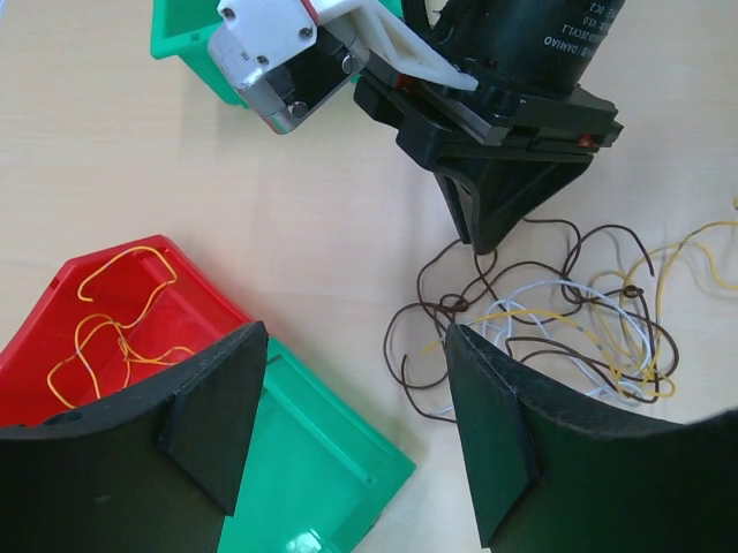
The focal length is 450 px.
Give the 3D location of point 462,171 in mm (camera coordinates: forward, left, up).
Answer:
(180, -36, 45)

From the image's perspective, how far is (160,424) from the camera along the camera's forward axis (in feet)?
0.26

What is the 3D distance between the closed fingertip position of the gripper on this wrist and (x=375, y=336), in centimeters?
15.1

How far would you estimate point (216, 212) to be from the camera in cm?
35.3

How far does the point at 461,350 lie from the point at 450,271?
17.0cm

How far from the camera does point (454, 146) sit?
0.16 meters

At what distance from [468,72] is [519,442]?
0.409 feet

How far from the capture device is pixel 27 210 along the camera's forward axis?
1.348ft

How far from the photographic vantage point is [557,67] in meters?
0.16

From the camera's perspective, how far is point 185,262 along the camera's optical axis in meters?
0.31

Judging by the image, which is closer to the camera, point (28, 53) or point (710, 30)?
point (710, 30)

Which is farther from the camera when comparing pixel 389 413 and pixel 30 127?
pixel 30 127

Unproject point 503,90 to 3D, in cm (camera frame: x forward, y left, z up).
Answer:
(14.4, -4.2, 6.2)

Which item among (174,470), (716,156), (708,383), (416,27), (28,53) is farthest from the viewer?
(28,53)

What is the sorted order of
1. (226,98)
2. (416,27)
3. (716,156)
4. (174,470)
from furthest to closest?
1. (226,98)
2. (716,156)
3. (416,27)
4. (174,470)

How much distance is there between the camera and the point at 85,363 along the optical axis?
1.068 feet

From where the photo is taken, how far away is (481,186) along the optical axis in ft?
0.65

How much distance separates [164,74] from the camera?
0.40 meters

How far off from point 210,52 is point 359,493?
25.0 centimetres

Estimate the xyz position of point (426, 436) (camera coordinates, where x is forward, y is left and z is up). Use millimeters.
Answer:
(277, -33, -94)

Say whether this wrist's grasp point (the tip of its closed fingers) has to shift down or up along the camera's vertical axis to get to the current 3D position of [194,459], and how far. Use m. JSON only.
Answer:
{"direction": "down", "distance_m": 0.020}

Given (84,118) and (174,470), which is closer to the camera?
(174,470)

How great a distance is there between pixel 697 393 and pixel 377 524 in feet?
0.65

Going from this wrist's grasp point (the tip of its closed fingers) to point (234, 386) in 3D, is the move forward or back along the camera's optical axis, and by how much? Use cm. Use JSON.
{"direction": "back", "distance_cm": 3.2}

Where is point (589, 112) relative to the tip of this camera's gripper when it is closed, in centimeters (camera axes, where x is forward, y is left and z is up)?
(1.9, -8.8, 8.0)

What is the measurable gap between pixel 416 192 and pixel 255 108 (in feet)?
0.63

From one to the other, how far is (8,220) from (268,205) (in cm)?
26.9
